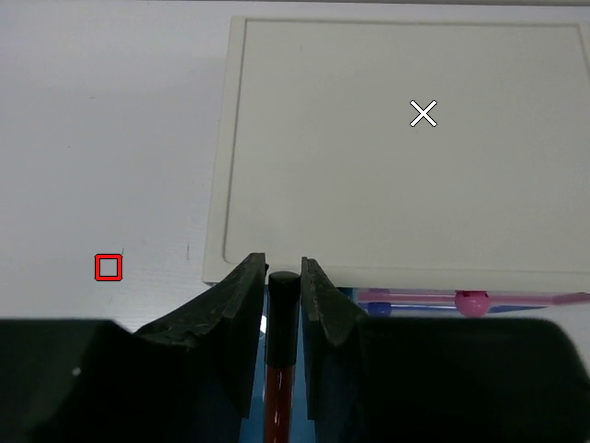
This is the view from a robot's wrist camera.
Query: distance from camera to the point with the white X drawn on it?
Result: 0.209 m, roughly.
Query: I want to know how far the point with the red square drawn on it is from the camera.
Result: Roughly 0.345 m.
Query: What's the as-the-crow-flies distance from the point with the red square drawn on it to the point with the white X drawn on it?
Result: 0.307 m
